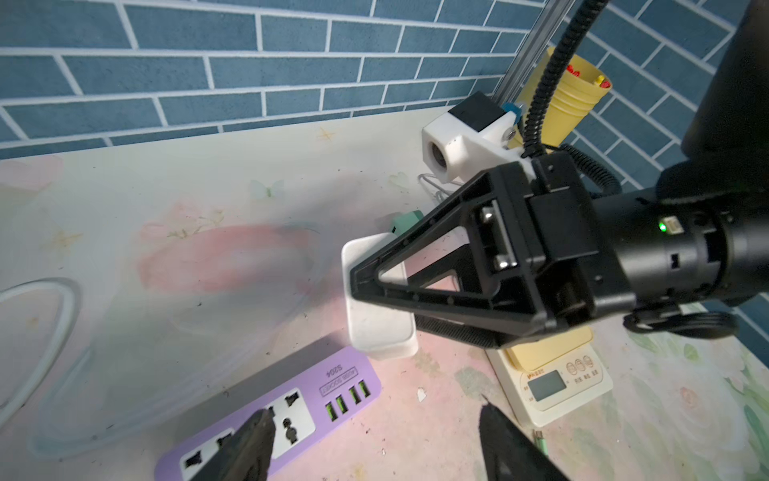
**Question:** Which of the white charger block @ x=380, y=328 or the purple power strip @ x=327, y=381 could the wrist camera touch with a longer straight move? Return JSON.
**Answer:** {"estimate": "the purple power strip"}

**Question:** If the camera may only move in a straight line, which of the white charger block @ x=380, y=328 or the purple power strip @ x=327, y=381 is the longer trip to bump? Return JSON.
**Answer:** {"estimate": "the purple power strip"}

